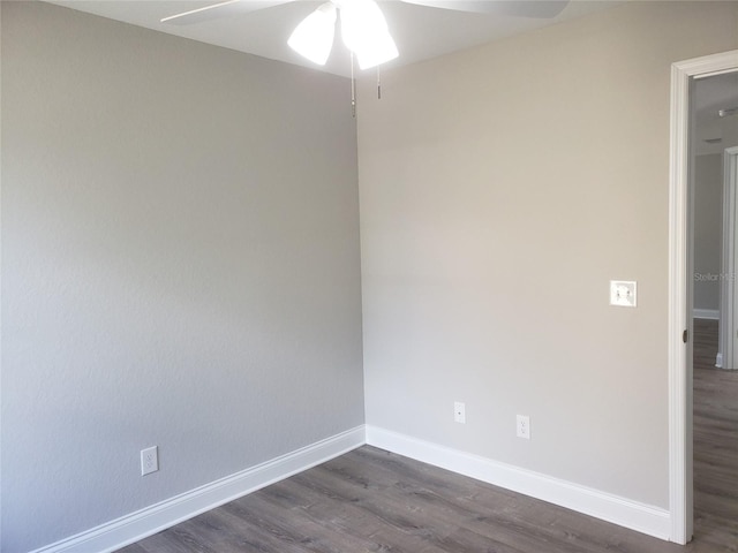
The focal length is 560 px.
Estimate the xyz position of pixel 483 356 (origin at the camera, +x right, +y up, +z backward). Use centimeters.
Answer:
(63, -44, -308)

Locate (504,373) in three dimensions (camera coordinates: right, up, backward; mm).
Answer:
(727, -523, -3010)

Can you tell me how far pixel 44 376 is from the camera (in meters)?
2.32

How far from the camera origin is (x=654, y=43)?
2391 millimetres

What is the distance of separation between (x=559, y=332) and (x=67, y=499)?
2365mm

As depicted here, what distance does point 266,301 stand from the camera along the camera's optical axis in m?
3.14

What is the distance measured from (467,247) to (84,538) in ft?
7.59

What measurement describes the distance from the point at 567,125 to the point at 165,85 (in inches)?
76.1

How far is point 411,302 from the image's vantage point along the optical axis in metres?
3.41

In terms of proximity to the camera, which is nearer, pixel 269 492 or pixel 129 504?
pixel 129 504

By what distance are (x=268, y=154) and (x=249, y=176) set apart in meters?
0.18

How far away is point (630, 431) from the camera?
8.47ft

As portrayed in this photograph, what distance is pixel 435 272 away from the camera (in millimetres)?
3279

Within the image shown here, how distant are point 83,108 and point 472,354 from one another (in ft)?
7.41

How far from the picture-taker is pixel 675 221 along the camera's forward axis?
7.74ft

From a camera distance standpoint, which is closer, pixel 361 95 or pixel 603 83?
pixel 603 83

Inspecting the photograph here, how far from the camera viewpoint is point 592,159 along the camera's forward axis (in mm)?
2615

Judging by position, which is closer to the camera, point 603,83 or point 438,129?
point 603,83

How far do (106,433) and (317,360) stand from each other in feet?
4.19

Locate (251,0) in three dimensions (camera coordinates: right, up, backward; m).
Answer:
(-0.32, 0.76, -1.54)

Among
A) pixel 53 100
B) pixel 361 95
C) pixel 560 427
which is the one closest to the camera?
pixel 53 100

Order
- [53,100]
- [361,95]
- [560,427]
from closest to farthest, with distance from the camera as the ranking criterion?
[53,100]
[560,427]
[361,95]

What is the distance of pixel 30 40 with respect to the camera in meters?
2.24
